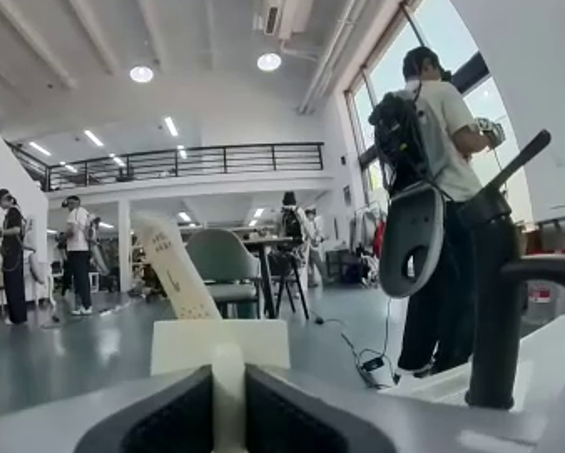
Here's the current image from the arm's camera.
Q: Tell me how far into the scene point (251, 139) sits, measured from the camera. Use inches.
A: 266.8 inches
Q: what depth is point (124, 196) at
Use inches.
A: 216.9 inches
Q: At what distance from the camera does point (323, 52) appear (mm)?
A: 5222 millimeters
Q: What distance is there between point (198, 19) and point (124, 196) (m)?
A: 4.712 meters
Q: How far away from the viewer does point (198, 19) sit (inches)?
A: 190.5 inches
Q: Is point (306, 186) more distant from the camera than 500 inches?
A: No
